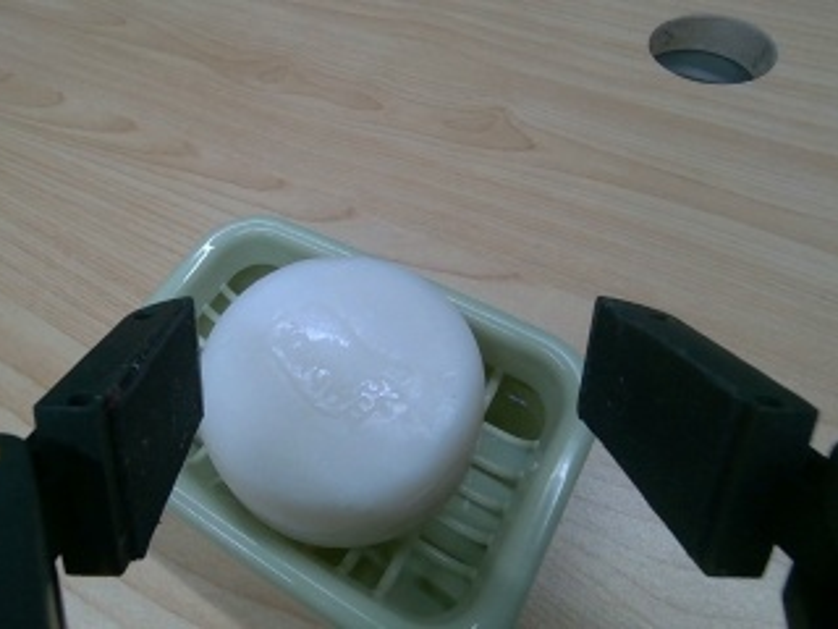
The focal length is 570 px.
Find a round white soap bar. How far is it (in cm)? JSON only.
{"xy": [344, 373], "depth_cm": 12.1}
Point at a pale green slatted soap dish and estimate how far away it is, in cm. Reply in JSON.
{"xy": [449, 577], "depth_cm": 12.7}
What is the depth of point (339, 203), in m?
0.221
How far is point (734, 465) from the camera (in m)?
0.067
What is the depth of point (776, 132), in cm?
21.6
